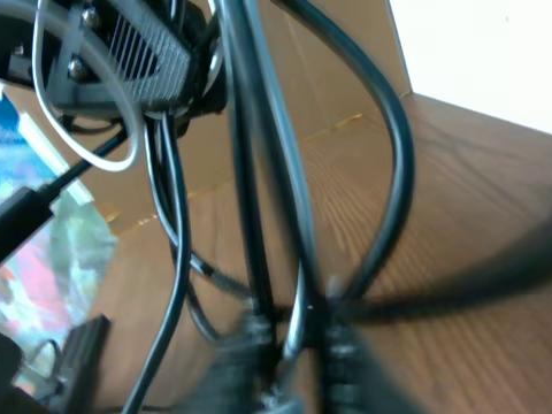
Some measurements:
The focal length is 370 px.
The estimated depth of the point at (77, 27) from the camera is 0.148 m.
Looking at the point at (496, 154) and the point at (510, 347), what sits nearer the lens is the point at (510, 347).
The camera's distance to the point at (308, 128) comes out to 0.904 m.
In this photo, of the point at (99, 350) and the point at (451, 307), the one closer to the camera is the point at (451, 307).
Measured from the camera, the point at (179, 45) is 0.125 m away.
